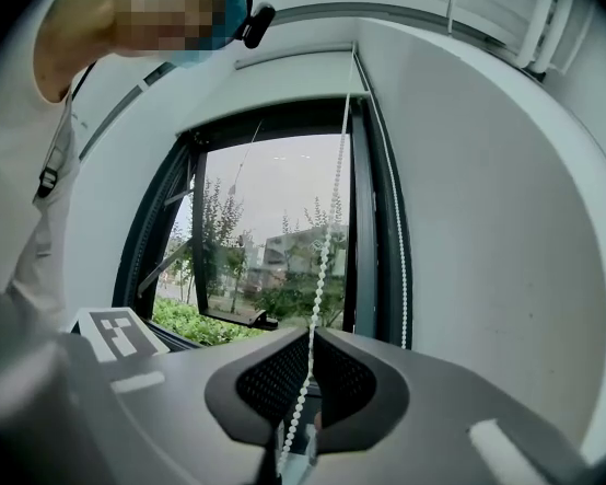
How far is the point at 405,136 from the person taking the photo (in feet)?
0.777

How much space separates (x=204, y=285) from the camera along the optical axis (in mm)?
664

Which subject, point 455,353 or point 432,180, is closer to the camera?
point 455,353

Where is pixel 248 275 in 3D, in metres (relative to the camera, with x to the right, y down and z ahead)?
(-0.210, 0.125, 0.619)

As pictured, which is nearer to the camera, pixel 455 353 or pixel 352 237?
pixel 455 353

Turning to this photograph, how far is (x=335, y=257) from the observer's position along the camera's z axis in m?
0.542

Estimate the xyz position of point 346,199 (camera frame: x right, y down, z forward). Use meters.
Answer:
(0.140, -0.141, 0.522)

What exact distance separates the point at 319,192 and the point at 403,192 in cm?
31.9

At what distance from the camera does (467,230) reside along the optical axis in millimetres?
106

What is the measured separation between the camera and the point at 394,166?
0.288m

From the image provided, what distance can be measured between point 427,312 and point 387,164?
0.277m

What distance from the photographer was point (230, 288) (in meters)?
0.641

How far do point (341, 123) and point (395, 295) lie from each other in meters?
0.553

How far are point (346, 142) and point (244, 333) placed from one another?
3.169 feet

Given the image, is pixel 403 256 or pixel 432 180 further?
pixel 403 256

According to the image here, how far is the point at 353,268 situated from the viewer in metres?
0.512

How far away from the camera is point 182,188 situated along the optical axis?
1.937ft
